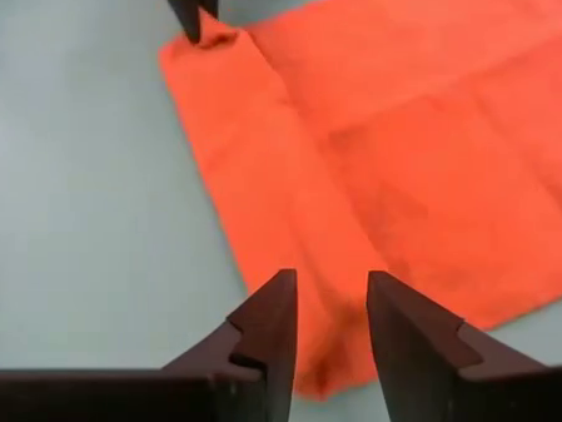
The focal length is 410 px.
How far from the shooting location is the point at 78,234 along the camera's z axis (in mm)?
235

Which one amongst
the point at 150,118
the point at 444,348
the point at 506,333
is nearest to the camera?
the point at 444,348

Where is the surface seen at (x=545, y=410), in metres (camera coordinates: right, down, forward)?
(0.026, 0.020, 0.039)

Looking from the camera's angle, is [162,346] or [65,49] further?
[65,49]

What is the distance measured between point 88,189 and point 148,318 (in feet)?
0.324

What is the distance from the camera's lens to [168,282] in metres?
0.208

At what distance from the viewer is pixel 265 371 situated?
0.060 meters

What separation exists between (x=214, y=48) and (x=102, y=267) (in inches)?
5.88

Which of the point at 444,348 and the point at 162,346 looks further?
the point at 162,346

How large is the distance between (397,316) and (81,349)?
0.577ft

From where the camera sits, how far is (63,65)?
301mm

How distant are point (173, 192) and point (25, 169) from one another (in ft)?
0.358

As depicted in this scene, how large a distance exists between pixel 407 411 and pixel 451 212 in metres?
0.145

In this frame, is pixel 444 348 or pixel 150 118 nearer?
pixel 444 348

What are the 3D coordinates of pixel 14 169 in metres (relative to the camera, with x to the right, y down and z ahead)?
(-0.174, -0.027, 0.268)

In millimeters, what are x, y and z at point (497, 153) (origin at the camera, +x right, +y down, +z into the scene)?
(115, -30, 212)

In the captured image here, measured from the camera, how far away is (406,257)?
0.195 m

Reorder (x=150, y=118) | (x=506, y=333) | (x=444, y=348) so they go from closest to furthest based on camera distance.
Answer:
(x=444, y=348) < (x=506, y=333) < (x=150, y=118)

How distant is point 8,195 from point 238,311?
0.803ft

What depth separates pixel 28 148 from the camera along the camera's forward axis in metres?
0.275

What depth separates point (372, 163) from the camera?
0.723 feet

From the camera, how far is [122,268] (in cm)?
21.8

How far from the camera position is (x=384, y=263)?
193mm
